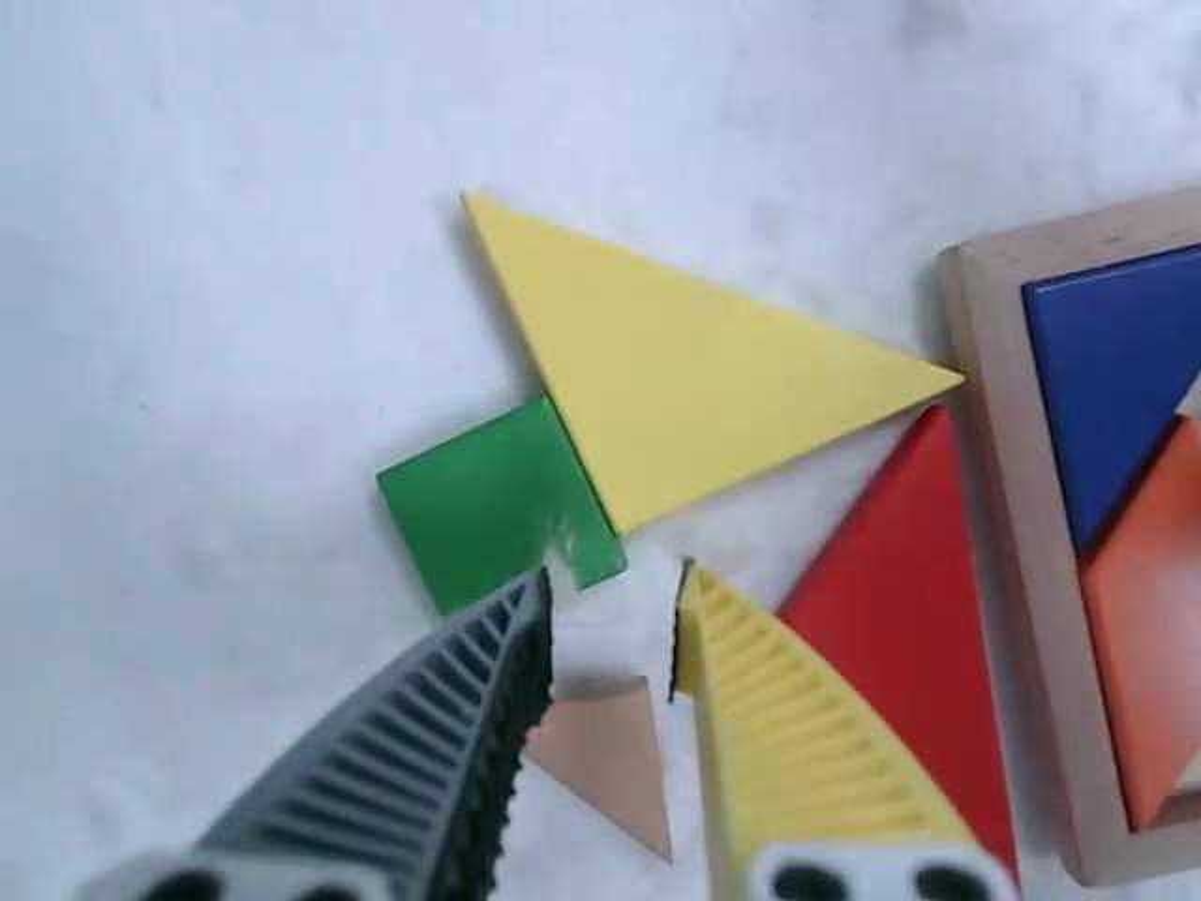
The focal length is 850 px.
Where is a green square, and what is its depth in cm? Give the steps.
Position in the image: (498, 503)
Endpoints: (415, 563), (587, 479)
Span in pixels = √((587 − 415)² + (563 − 479)²) = 191 px
Real span ≈ 3.6 cm
Depth = focal length × real span / span in pixels = 850 × 3.6 / 191 = 16.0 cm
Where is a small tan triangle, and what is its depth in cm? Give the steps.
Position in the image: (605, 757)
Endpoints: (555, 779), (663, 767)
Span in pixels = √((663 − 555)² + (779 − 767)²) = 109 px
Real span ≈ 2.1 cm
Depth = focal length × real span / span in pixels = 850 × 2.1 / 109 = 16.4 cm
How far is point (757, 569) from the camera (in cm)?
16.3
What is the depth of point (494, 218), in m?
0.157
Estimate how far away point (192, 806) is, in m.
0.169
